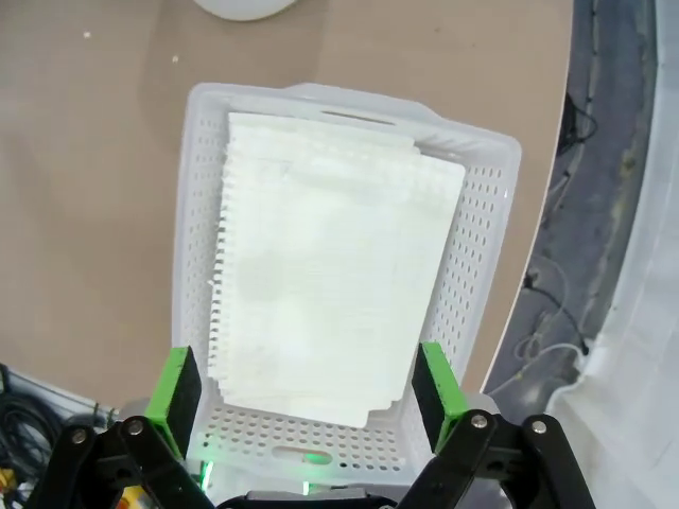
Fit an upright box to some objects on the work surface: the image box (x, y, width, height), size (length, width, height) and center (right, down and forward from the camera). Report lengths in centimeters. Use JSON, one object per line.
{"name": "white plastic basket", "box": [173, 84, 348, 401], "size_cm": [29.2, 21.2, 7.5], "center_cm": [-1.0, 3.5, 28.6]}

